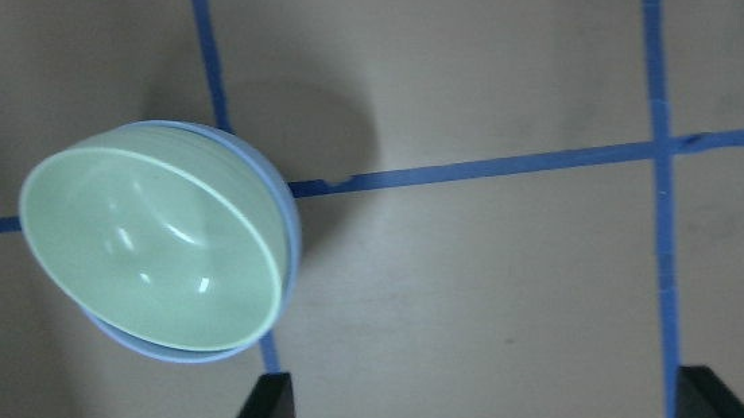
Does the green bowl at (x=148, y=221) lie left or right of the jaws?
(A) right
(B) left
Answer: (B) left
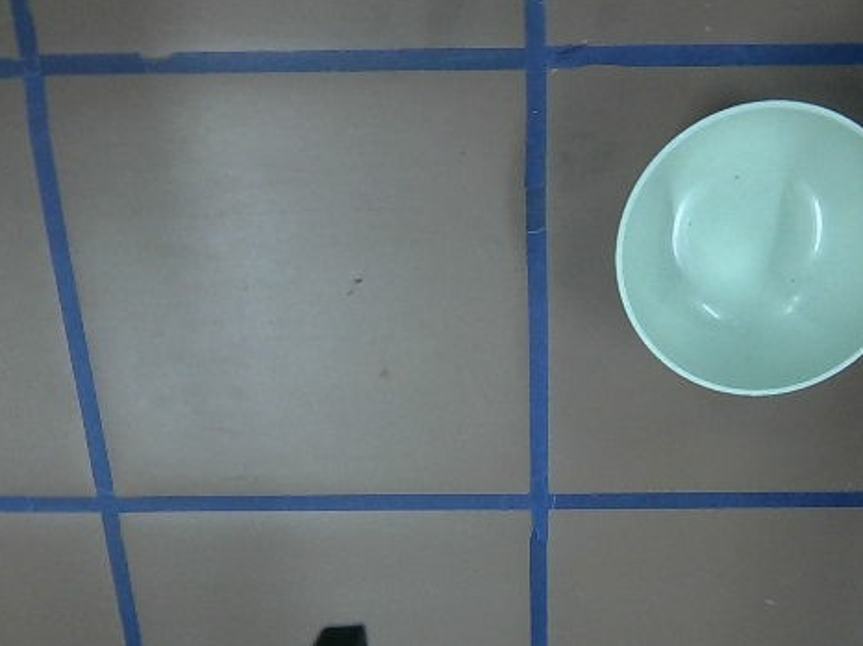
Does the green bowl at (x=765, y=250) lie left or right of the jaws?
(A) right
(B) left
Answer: (A) right
